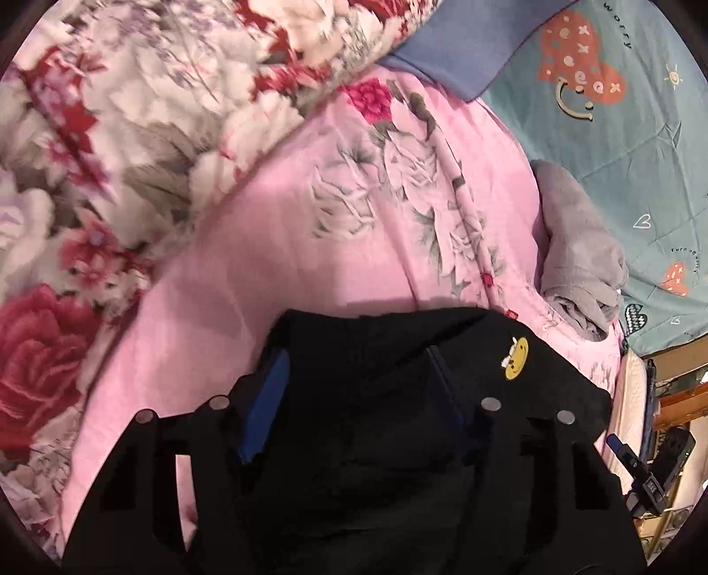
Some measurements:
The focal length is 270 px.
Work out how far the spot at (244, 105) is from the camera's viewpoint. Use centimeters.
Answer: 9.0 centimeters
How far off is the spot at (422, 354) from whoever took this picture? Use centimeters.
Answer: 14.7 centimeters
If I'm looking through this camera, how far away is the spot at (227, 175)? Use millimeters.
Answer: 111 millimeters
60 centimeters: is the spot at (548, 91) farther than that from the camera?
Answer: No
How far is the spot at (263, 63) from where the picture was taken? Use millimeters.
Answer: 85 millimeters
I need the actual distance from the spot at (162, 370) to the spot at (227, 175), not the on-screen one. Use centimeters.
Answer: 10.0 centimeters
